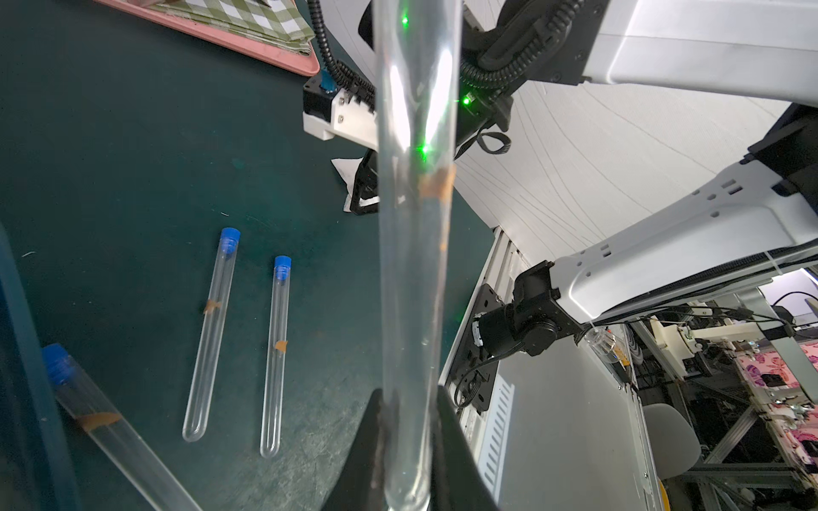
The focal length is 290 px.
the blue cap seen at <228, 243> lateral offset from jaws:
Left 16 cm.
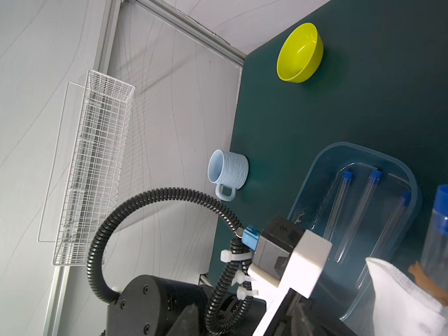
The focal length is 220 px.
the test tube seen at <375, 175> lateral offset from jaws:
Right 21 cm.
